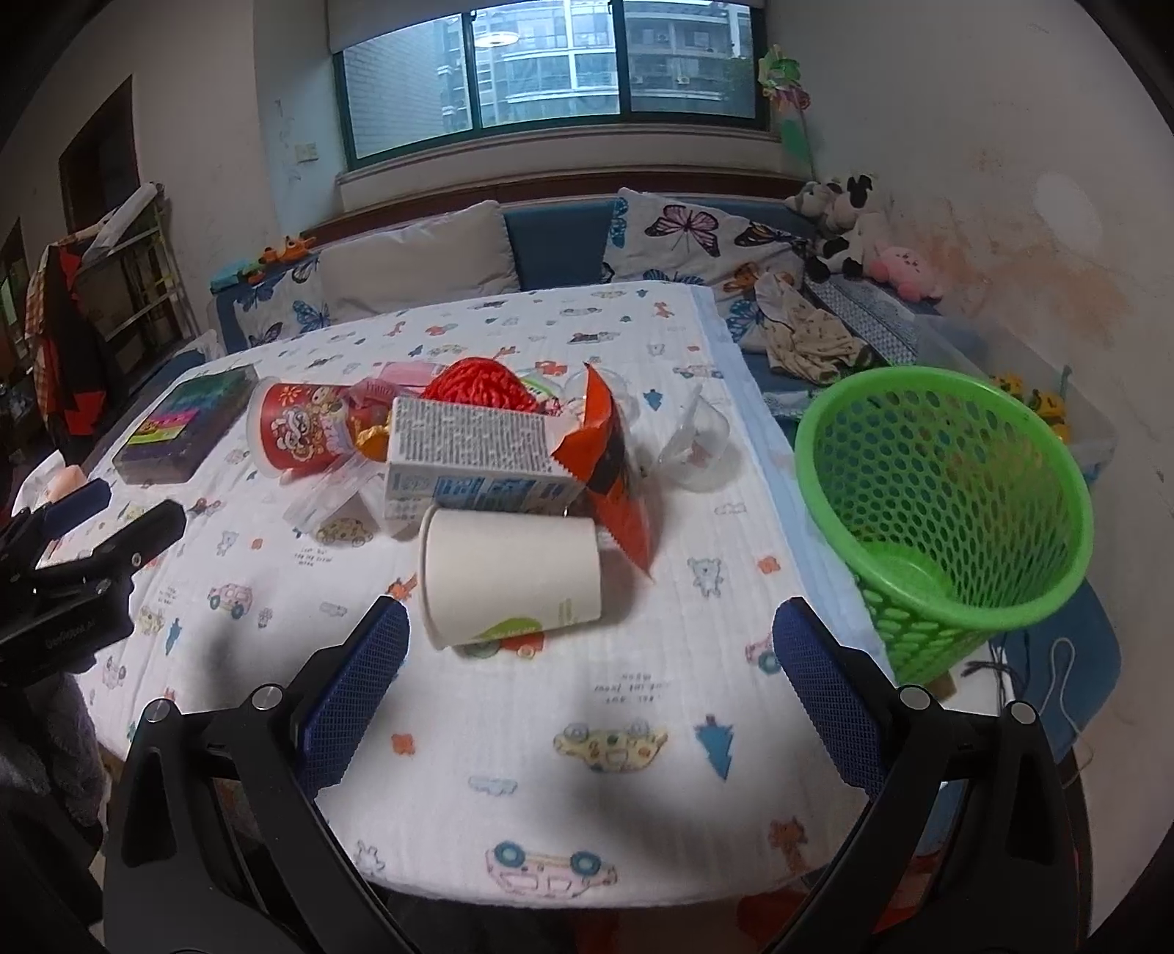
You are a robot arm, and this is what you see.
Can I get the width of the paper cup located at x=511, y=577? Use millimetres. roughly 85mm
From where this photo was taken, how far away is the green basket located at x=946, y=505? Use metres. roughly 0.38m
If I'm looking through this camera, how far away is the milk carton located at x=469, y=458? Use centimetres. roughly 21cm
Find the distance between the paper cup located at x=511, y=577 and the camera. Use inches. roughly 8in
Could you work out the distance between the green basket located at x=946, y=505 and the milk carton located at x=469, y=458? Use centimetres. roughly 48cm
